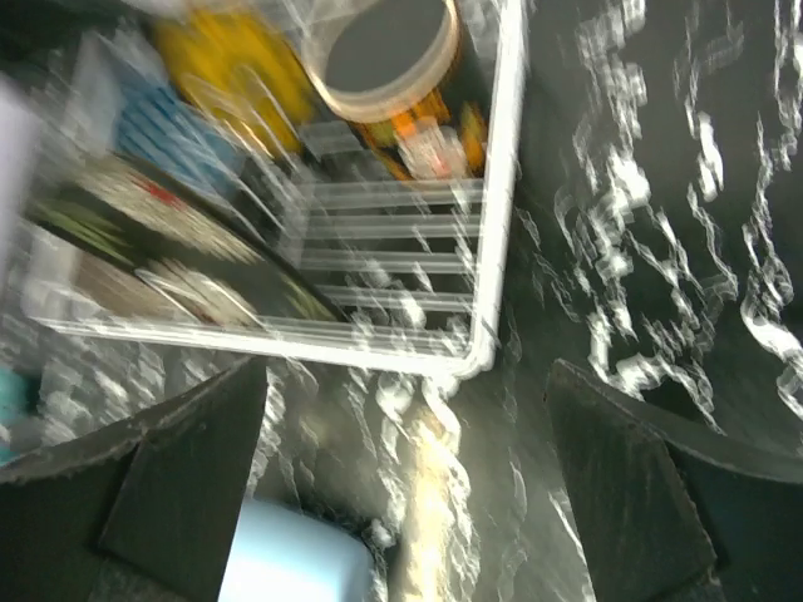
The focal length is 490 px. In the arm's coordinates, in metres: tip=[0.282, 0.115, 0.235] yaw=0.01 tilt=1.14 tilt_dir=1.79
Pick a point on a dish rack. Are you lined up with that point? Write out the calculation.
Dish rack: at (408, 256)
Where the gripper would land if lowered vertically: (533, 397)
Offset right in the picture ≈ -0.097 m
Offset up in the picture ≈ 0.121 m
Picture right, in the arm's axes = (cos(yaw), sin(yaw)) = (cos(0.01), sin(0.01)) = (1.000, 0.010)
Picture up, in the arm's axes = (-sin(yaw), cos(yaw)) = (-0.010, 1.000)
Move = offset right * picture right + offset up * picture up = -0.097 * (1.000, 0.010) + 0.121 * (-0.010, 1.000) = (-0.098, 0.120) m
New position = tip + move = (0.282, 0.115) + (-0.098, 0.120) = (0.184, 0.235) m
Length of the move = sqrt((-0.098)^2 + 0.120^2) = 0.155 m
Lined up (within 0.02 m)? 0.155 >= 0.02, so no
